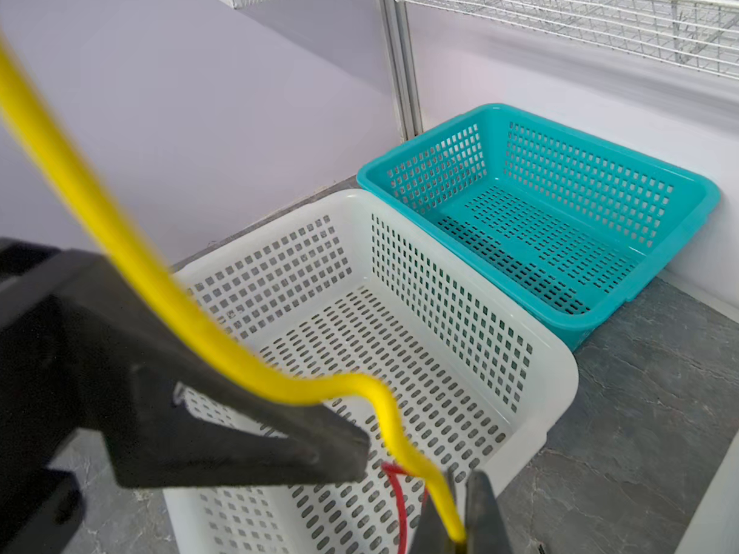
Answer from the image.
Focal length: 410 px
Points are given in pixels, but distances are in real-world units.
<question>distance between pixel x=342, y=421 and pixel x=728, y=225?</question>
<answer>47.4 cm.</answer>
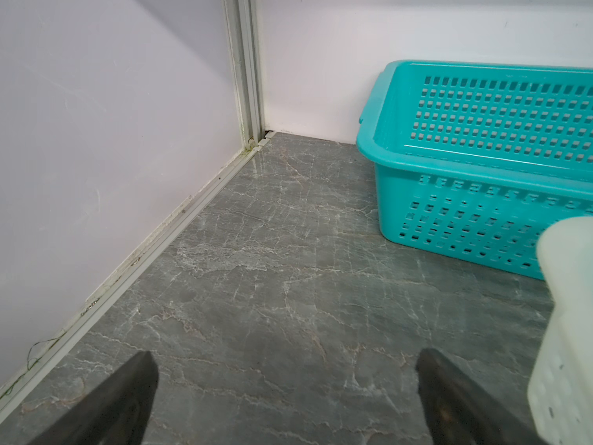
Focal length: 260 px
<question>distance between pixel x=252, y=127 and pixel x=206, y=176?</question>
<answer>13.7 cm.</answer>
